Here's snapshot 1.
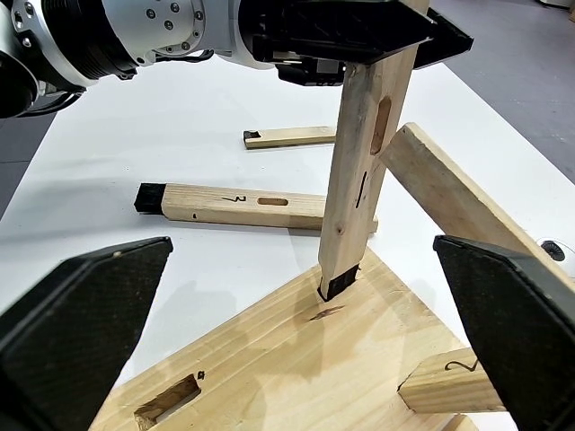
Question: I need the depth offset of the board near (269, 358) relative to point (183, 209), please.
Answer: Approx. -8.0 centimeters

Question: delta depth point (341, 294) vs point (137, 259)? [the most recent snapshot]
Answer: Approx. 15.0 centimeters

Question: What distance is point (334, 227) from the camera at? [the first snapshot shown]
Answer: Approx. 18.7 centimeters

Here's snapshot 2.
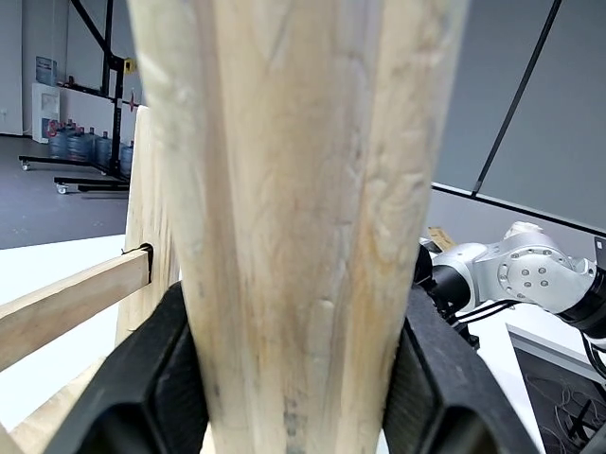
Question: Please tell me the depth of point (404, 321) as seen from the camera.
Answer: Approx. 6.4 centimeters

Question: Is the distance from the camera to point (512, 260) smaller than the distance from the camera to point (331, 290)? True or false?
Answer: False

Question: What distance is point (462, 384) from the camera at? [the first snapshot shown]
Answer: Approx. 14.3 centimeters

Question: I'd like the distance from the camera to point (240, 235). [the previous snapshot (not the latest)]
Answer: Approx. 28.3 centimeters

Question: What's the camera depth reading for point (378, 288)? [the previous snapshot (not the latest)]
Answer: Approx. 23.5 centimeters

